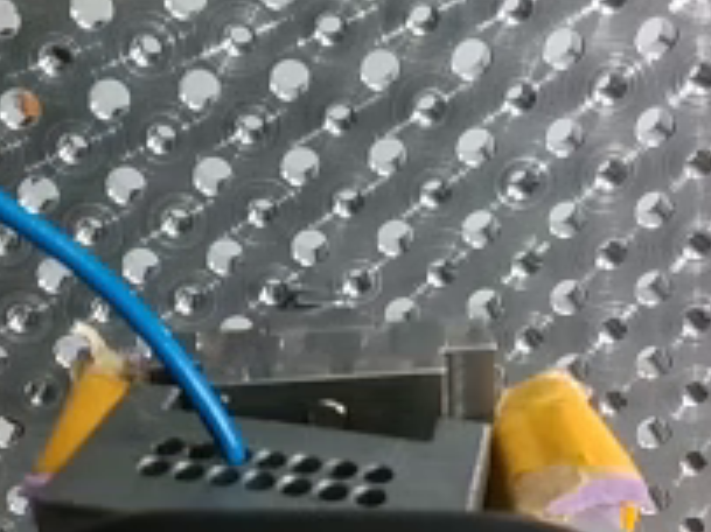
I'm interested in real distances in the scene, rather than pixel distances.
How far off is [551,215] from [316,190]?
0.056m

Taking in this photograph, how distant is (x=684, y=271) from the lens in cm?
26.0

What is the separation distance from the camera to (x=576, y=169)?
248 mm

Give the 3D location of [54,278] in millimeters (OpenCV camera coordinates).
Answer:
(-73, 3, 251)

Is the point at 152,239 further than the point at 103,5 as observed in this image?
Yes

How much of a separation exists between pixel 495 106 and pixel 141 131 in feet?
0.265

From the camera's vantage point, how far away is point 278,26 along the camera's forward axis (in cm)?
23.1

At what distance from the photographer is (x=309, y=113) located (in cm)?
23.9

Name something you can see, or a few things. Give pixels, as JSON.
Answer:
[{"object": "connector", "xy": [271, 460]}]

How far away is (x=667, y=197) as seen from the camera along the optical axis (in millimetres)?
252

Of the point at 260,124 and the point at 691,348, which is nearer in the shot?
the point at 260,124

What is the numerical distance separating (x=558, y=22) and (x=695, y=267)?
71mm

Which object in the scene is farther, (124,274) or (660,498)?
(660,498)

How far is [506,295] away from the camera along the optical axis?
0.850ft

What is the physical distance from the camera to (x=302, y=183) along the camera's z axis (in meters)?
0.245

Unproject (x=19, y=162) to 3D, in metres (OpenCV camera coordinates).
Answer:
(-0.077, -0.024, 0.239)

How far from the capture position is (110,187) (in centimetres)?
24.2

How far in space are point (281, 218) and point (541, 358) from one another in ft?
0.245
